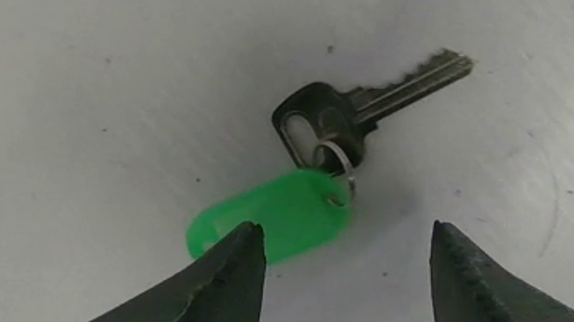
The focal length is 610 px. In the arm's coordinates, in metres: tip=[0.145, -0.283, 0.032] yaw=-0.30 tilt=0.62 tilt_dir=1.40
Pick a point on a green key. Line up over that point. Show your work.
Green key: pixel (302, 209)
Going straight down, the gripper lands at: (355, 213)
Gap right in the image ≈ -0.014 m
Gap up in the image ≈ 0.002 m
Image right, in the arm's axes = (cos(yaw), sin(yaw)) = (cos(-0.30), sin(-0.30)) = (0.955, -0.296)
Image up, in the arm's axes = (-sin(yaw), cos(yaw)) = (0.296, 0.955)
Move = gap right × image right + gap up × image up = -0.014 × (0.955, -0.296) + 0.002 × (0.296, 0.955) = (-0.013, 0.006) m
Goal = tip + move = (0.145, -0.283) + (-0.013, 0.006) = (0.132, -0.277) m
Length of the move = √((-0.013)² + 0.006²) = 0.014 m
Lined up to begin with (within 0.02 m)? 0.014 < 0.02, so yes
